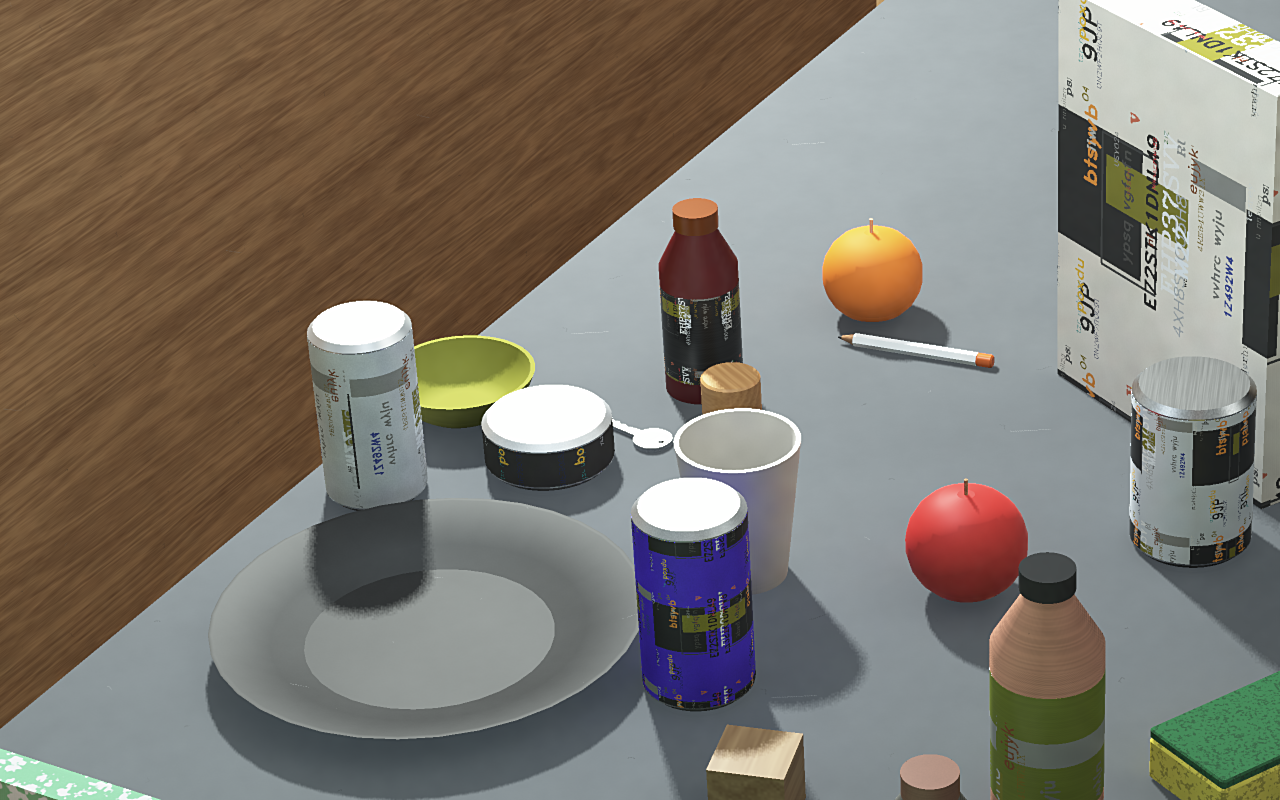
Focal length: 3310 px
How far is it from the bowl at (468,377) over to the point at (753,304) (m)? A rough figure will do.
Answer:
As the crow flies, the bowl at (468,377) to the point at (753,304) is 0.2 metres.
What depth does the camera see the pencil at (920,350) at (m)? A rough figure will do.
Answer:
The camera sees the pencil at (920,350) at a depth of 2.2 metres.
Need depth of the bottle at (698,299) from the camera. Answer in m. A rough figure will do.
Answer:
The depth of the bottle at (698,299) is 2.2 metres.
